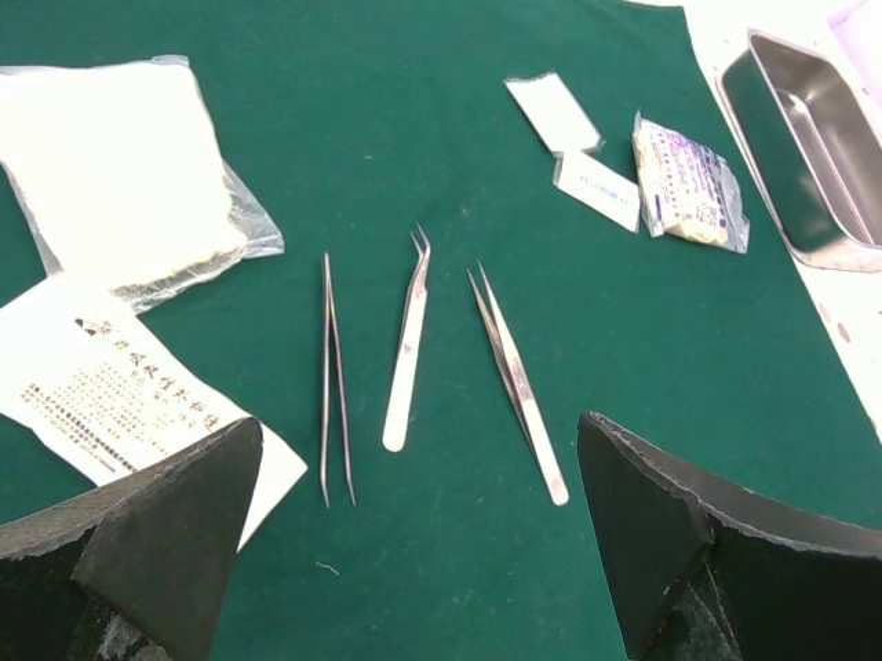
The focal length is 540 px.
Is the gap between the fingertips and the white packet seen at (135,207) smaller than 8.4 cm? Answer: No.
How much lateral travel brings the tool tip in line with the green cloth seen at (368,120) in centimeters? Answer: left 3.9
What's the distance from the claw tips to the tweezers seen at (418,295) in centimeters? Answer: 14.0
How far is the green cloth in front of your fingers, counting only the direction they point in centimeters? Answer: 22.6
